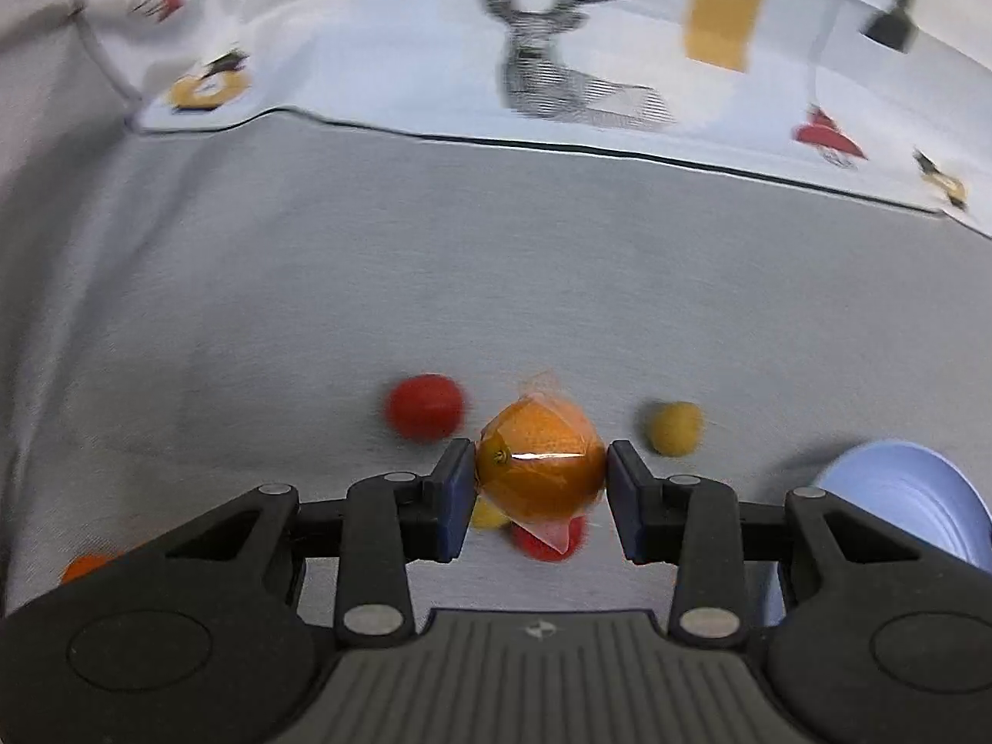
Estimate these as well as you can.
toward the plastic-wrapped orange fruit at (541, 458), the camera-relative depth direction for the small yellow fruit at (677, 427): closer
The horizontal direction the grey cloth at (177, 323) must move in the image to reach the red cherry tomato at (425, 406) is right.
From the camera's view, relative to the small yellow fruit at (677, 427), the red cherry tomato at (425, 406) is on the left.
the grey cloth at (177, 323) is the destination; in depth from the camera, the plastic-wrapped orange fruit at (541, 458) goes farther
